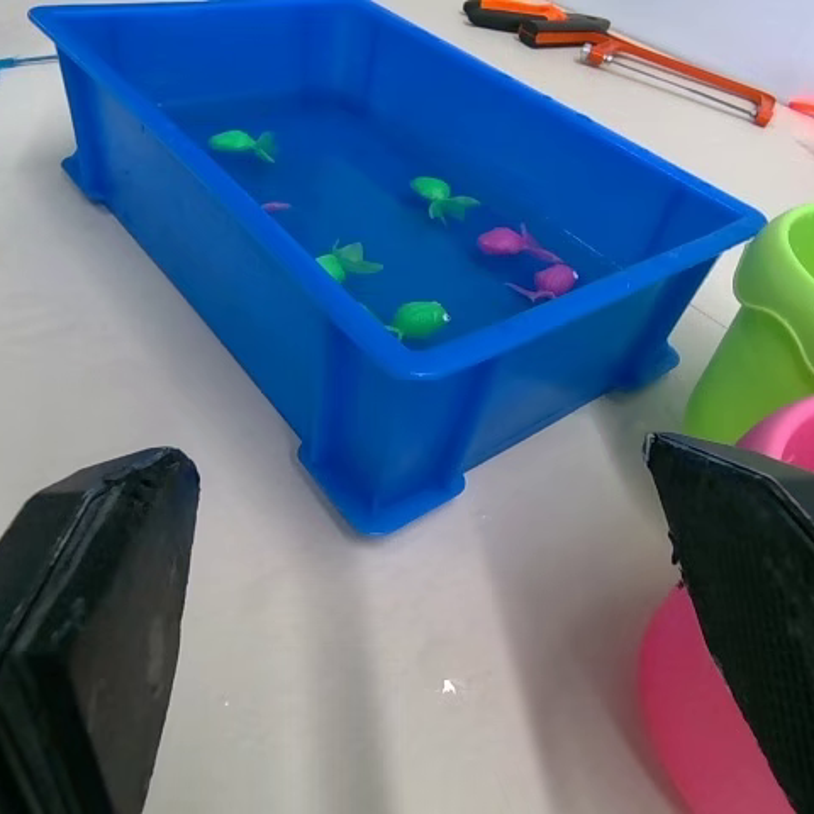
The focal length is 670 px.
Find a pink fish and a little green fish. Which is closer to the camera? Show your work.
Pink fish: at (497, 241), depth ~ 33.3 cm
Little green fish: at (419, 321), depth ~ 28.8 cm
Depths: 28.8 < 33.3
Closer: little green fish
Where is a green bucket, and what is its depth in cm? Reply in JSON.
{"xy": [808, 275], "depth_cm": 22.0}
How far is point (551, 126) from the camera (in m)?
0.320
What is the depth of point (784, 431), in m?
0.169
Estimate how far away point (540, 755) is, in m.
0.188
